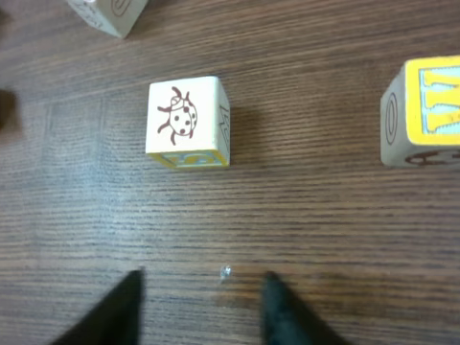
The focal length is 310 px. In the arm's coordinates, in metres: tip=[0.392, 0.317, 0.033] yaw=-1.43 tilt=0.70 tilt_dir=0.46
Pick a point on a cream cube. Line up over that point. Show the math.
Cream cube: at (190, 114)
Where the gripper would land: (227, 274)
Offset right in the image ≈ -0.009 m
Offset up in the image ≈ 0.063 m
Image right, in the arm's axes = (cos(yaw), sin(yaw)) = (cos(-1.43), sin(-1.43)) = (0.140, -0.990)
Image up, in the arm's axes = (-sin(yaw), cos(yaw)) = (0.990, 0.140)
Move = offset right × image right + offset up × image up = -0.009 × (0.140, -0.990) + 0.063 × (0.990, 0.140) = (0.061, 0.018) m
New position = tip + move = (0.392, 0.317) + (0.061, 0.018) = (0.453, 0.335) m
Distance to move = √(0.061² + 0.018²) = 0.064 m
Already lined up (within 0.02 m)? 0.064 ≥ 0.02, so no
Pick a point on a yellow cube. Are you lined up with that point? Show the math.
Yellow cube: at (448, 97)
Where the gripper would land: (227, 274)
Offset right in the image ≈ 0.077 m
Offset up in the image ≈ 0.058 m
Image right, in the arm's axes = (cos(yaw), sin(yaw)) = (cos(-1.43), sin(-1.43)) = (0.140, -0.990)
Image up, in the arm's axes = (-sin(yaw), cos(yaw)) = (0.990, 0.140)
Move = offset right × image right + offset up × image up = 0.077 × (0.140, -0.990) + 0.058 × (0.990, 0.140) = (0.068, -0.068) m
New position = tip + move = (0.392, 0.317) + (0.068, -0.068) = (0.460, 0.249) m
Distance to move = √(0.068² + (-0.068)²) = 0.096 m
Lined up (within 0.02 m)? 0.096 ≥ 0.02, so no
